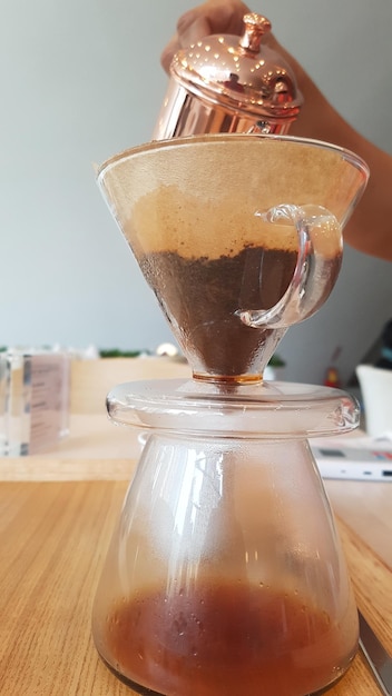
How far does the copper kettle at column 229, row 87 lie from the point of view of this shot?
Around 43.9cm
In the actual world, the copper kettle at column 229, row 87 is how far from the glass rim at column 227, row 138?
Around 8.0cm
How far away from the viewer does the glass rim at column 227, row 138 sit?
Around 37.2cm
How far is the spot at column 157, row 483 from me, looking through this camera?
Around 40.1cm
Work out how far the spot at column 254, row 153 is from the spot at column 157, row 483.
Around 15.9cm
